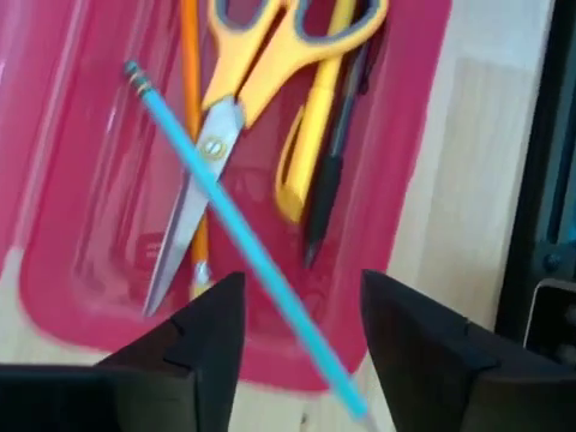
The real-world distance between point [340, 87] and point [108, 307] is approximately 15 centimeters.
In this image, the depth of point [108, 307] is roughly 17 centimeters.
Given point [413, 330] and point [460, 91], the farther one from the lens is point [460, 91].
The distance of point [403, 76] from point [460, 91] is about 4 centimeters.
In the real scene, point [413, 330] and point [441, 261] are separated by 15 centimeters, point to point.
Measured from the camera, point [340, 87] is 19 centimeters away.
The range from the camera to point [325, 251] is 19 centimeters.
